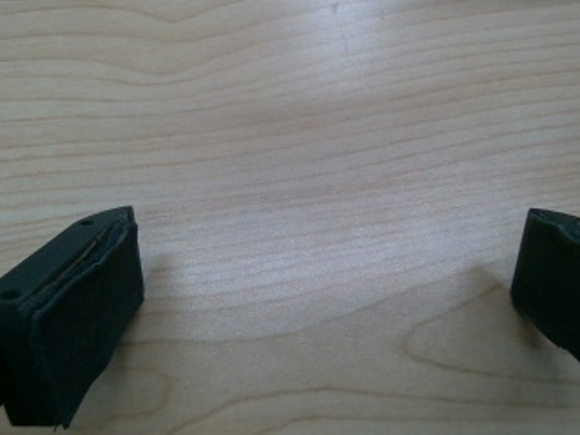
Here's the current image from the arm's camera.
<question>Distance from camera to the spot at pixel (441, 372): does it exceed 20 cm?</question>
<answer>No</answer>
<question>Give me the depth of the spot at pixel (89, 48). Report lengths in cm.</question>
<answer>The depth is 13.3 cm.</answer>
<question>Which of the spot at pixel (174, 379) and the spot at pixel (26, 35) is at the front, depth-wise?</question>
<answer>That's the spot at pixel (174, 379).</answer>
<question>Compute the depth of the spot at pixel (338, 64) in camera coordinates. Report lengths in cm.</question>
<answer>Around 13.0 cm.</answer>
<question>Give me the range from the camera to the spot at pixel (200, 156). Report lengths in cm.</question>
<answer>Roughly 11.5 cm.</answer>
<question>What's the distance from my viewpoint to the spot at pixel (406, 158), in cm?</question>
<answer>Somewhere near 11.5 cm.</answer>
